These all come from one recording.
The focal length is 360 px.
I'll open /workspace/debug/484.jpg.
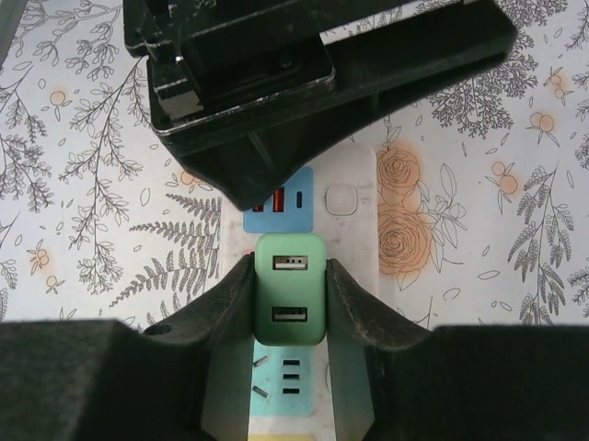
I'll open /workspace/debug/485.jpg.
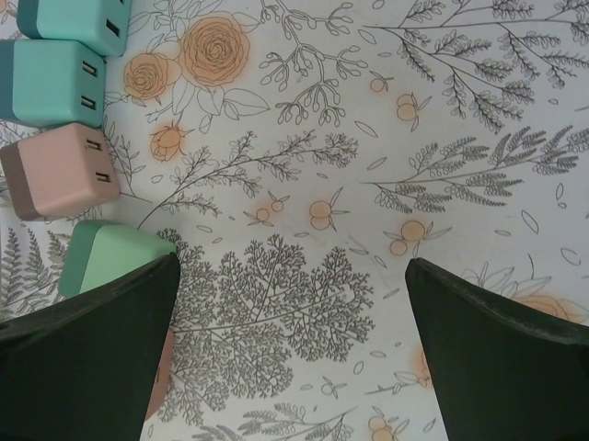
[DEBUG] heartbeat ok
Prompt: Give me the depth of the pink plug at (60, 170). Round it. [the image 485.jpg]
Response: 7 in

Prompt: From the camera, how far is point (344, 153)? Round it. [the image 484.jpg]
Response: 7 in

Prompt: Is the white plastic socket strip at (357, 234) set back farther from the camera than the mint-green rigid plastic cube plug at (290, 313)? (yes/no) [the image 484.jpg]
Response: yes

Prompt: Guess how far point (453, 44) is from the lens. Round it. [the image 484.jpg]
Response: 4 in

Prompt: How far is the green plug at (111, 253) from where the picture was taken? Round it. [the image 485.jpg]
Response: 7 in

